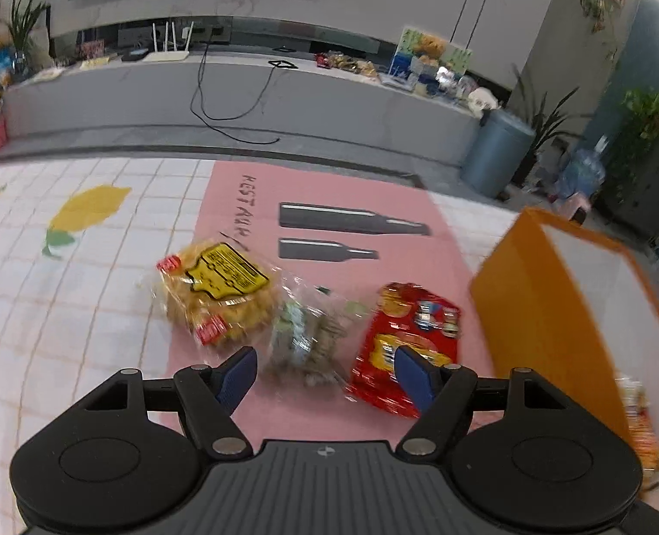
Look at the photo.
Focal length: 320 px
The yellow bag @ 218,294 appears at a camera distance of 21.1 cm.
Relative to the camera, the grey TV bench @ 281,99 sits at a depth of 119.3 cm.
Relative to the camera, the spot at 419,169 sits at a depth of 138.8 cm.
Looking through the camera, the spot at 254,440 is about 17.9 cm away.
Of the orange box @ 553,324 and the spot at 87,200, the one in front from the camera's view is the orange box @ 553,324.
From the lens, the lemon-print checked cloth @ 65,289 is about 20.9 cm away.
